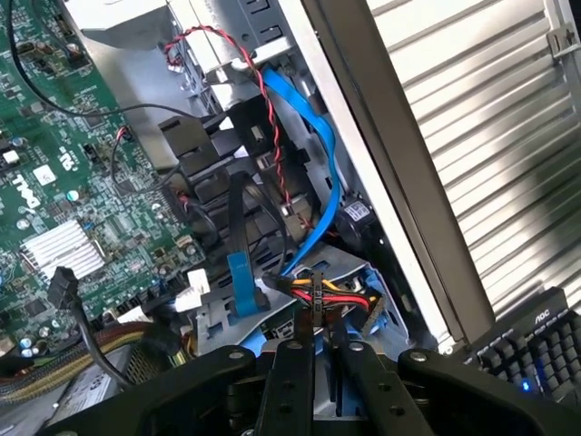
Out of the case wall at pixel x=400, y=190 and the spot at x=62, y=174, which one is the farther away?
The spot at x=62, y=174
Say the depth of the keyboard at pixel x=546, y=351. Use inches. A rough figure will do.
16in
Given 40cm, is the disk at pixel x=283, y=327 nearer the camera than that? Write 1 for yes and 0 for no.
1
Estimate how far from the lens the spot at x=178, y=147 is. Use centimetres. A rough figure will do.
24cm
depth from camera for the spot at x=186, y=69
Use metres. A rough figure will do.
0.29m
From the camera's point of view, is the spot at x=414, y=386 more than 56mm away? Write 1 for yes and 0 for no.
1
